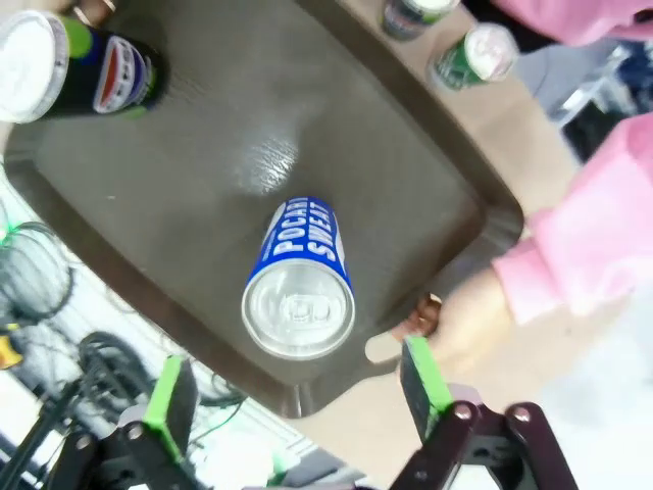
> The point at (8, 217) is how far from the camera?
Around 58.0cm
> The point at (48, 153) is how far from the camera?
Around 26.0cm
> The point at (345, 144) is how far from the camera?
Around 27.3cm
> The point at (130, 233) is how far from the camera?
Around 29.6cm
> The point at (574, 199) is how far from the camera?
Around 21.4cm
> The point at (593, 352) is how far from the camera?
Around 143.7cm
